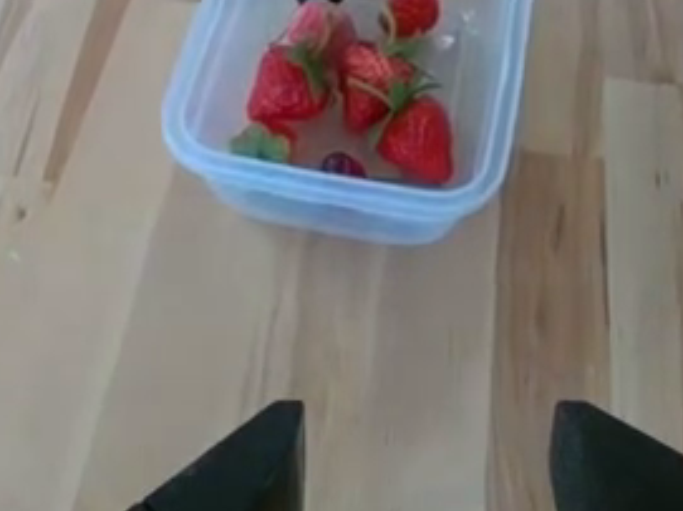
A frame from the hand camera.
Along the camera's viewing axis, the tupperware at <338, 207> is 30 cm out.
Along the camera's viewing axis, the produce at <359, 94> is 33 cm out.
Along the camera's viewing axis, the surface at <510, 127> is 27 cm out.
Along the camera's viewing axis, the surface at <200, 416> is 28 cm out.
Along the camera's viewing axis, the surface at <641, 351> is 30 cm out.
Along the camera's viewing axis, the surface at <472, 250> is 32 cm out.
